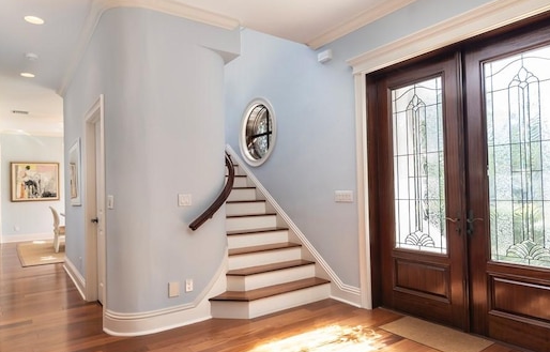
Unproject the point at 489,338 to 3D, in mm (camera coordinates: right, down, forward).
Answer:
(1639, 1244, 2751)

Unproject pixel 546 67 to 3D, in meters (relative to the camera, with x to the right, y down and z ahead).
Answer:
(1.85, -0.73, 2.50)

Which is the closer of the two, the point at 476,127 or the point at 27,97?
the point at 476,127

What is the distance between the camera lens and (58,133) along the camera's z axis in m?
9.68

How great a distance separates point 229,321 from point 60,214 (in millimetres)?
6593

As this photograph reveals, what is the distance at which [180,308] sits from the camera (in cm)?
318

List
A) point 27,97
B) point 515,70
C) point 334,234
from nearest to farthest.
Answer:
point 515,70, point 334,234, point 27,97

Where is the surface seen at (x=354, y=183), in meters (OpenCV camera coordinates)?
(0.79, 0.08, 3.62)

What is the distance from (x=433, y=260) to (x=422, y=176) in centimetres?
74

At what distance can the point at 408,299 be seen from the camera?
3.33 m

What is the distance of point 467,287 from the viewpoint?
290cm

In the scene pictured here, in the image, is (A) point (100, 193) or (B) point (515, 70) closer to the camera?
(B) point (515, 70)

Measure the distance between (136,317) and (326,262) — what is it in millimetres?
1994

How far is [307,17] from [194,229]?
229 centimetres

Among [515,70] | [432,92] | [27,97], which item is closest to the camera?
[515,70]

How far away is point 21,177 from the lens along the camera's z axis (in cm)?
931

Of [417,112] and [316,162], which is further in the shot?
[316,162]

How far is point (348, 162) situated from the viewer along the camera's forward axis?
3.70 m

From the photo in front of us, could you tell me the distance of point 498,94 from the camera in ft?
9.01

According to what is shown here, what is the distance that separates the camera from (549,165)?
2465 millimetres

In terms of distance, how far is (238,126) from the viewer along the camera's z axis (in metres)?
5.86

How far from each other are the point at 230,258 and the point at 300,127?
5.76ft

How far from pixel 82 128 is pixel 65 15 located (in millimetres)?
1214
